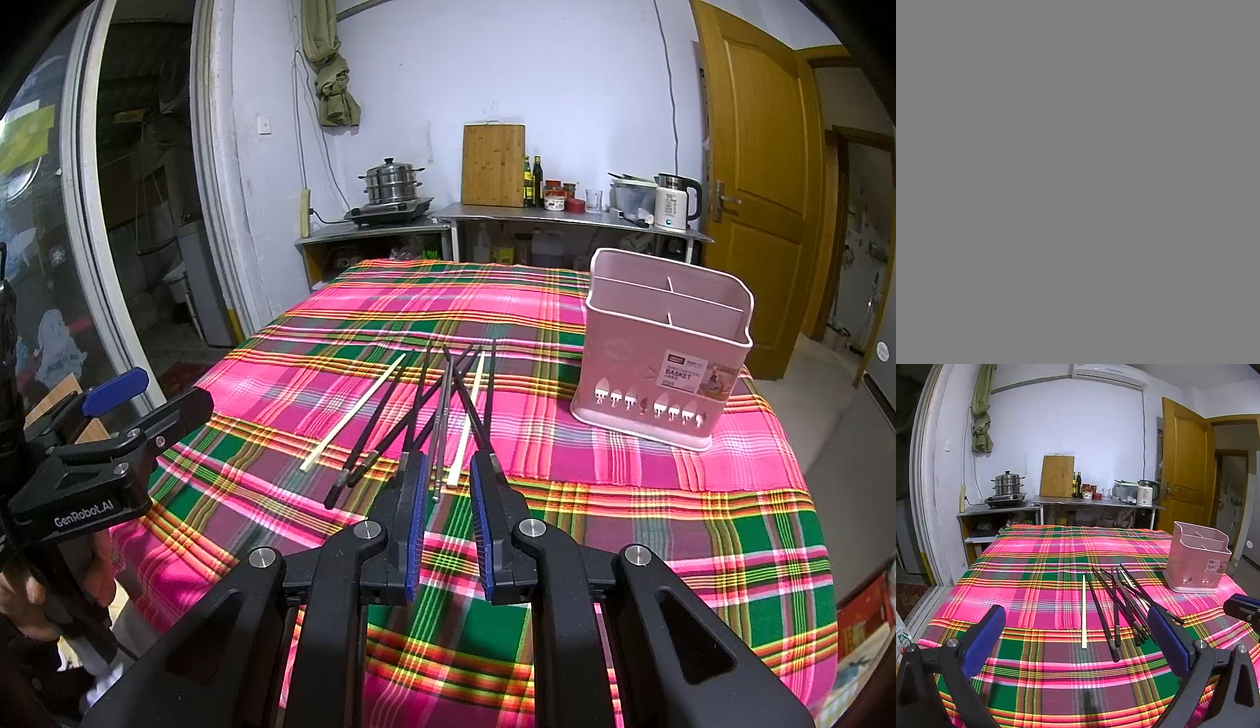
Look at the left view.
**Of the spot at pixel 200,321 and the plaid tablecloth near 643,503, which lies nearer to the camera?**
Closer: the plaid tablecloth near 643,503

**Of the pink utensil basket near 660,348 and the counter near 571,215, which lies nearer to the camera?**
Closer: the pink utensil basket

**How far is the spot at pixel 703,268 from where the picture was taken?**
Depth: 24.8 cm.

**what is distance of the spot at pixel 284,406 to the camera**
35.2 cm, roughly.

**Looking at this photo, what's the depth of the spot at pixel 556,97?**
About 121.1 cm.

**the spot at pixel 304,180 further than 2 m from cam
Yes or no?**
no

